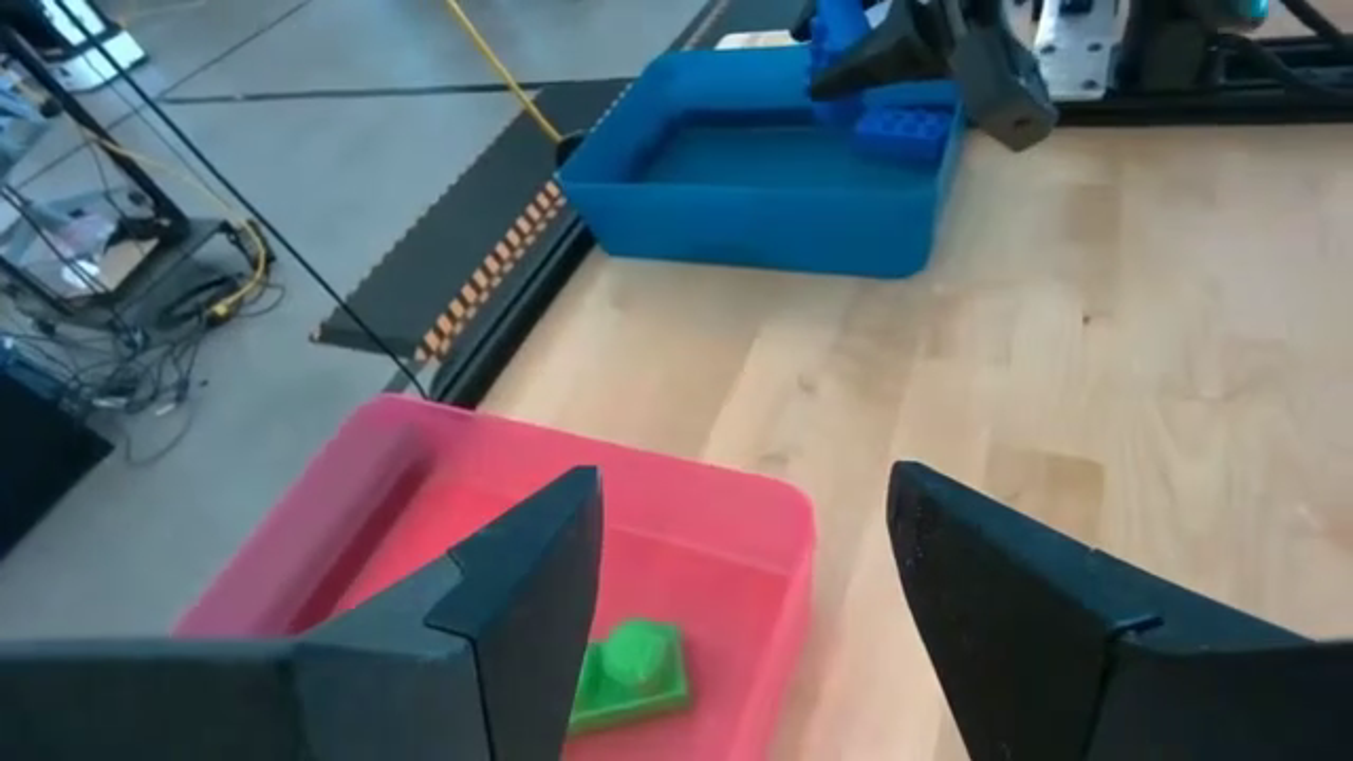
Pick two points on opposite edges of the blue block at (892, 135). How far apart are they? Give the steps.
True size ~ 6.7 cm
Edges: (853, 135), (948, 135)
Size in the image = 948 - 853 = 95 px
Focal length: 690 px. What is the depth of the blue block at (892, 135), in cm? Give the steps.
Depth = focal length * true size / size in the image = 690 * 6.7 / 95 = 48.7 cm
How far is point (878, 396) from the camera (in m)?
0.370
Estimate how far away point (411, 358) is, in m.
1.847
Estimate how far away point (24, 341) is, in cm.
217.4
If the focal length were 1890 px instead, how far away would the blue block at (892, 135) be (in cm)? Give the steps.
Depth = focal length * true size / size in the image = 1890 * 6.7 / 95 = 133.3 cm
